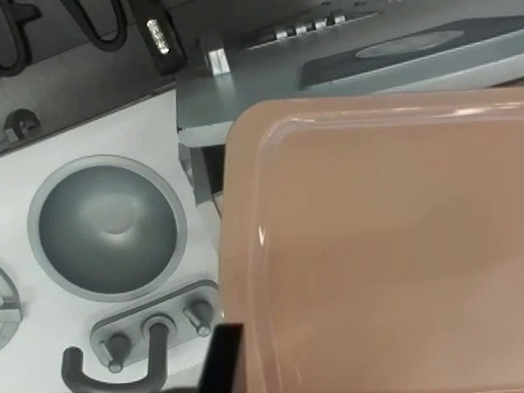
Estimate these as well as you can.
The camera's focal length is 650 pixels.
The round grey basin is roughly 16 cm across.
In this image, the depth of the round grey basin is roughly 70 cm.
